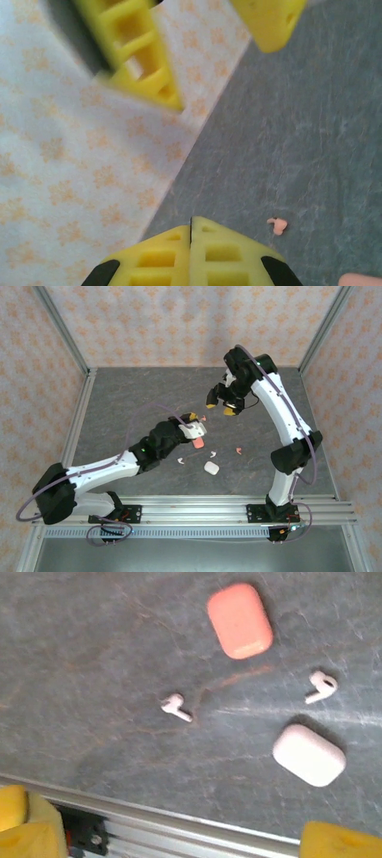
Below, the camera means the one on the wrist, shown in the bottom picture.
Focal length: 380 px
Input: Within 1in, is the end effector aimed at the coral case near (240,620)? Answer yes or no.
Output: No
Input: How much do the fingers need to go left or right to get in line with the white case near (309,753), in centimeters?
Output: 11.5cm to the right or so.
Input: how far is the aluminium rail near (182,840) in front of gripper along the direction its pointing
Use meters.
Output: 0.279m from the fingertips.
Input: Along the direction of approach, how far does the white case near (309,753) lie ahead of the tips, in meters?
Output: The white case near (309,753) is 0.206m ahead.
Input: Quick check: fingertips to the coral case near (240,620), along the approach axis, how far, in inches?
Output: Still 9.2in.
